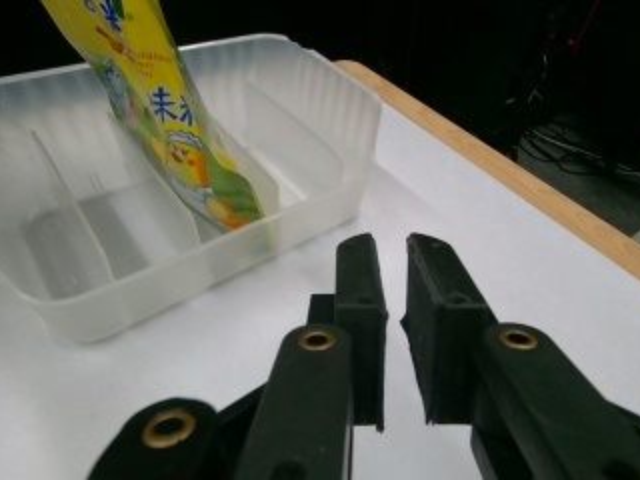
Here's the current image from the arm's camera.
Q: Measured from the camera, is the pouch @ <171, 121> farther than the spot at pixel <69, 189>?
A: no
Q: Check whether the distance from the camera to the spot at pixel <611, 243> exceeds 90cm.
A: no
